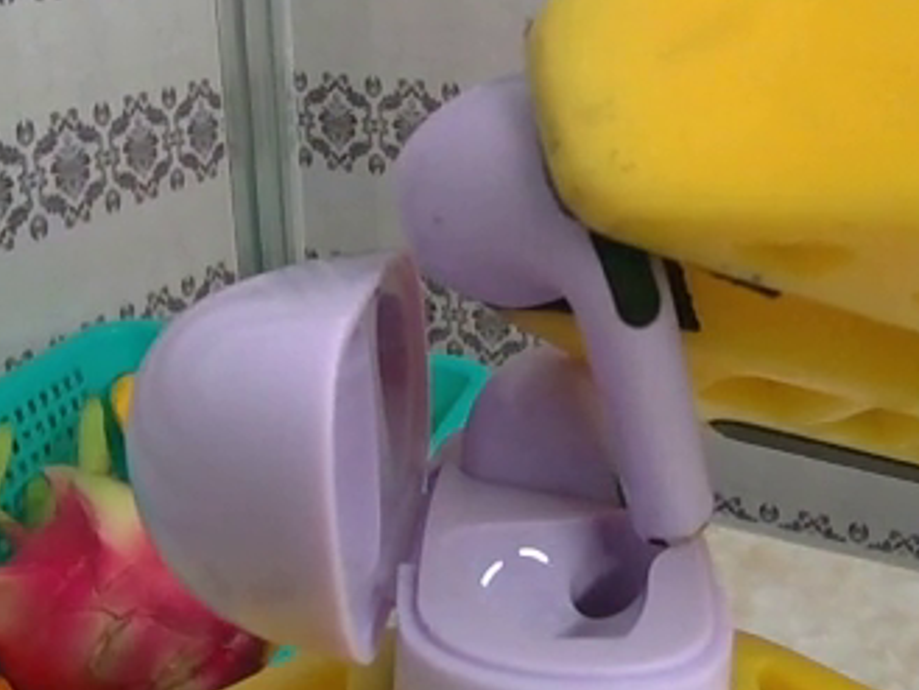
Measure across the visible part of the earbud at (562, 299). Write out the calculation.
Actual size ≈ 3.1 cm
Endpoints: (432, 118), (711, 505)
Size in pixels = √((711 − 432)² + (505 − 118)²) = 477 px
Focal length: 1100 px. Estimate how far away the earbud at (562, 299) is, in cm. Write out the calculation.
Distance = focal length × actual size ÷ size in pixels = 1100 × 3.1 ÷ 477 = 7.1 cm
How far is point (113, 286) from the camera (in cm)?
70.6
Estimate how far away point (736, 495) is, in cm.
75.5
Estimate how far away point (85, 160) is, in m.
0.67
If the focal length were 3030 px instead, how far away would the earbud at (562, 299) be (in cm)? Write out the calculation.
Distance = focal length × actual size ÷ size in pixels = 3030 × 3.1 ÷ 477 = 19.7 cm
